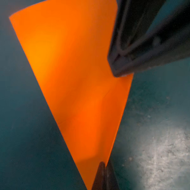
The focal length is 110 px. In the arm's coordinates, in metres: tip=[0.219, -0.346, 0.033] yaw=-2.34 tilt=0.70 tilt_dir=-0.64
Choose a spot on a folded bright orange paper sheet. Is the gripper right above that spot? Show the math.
Folded bright orange paper sheet: at (69, 66)
Going straight down, the gripper lands at: (106, 156)
Gap right in the picture ≈ -0.044 m
Gap up in the picture ≈ 0.099 m
Picture right, in the arm's axes = (cos(yaw), sin(yaw)) = (cos(-2.34), sin(-2.34)) = (-0.696, -0.718)
Picture up, in the arm's axes = (-sin(yaw), cos(yaw)) = (0.718, -0.696)
Move = gap right × picture right + gap up × picture up = -0.044 × (-0.696, -0.718) + 0.099 × (0.718, -0.696) = (0.102, -0.037) m
Goal = tip + move = (0.219, -0.346) + (0.102, -0.037) = (0.321, -0.383) m
Distance to move = √(0.102² + (-0.037)²) = 0.109 m
Lined up (within 0.02 m)? 0.109 ≥ 0.02, so no
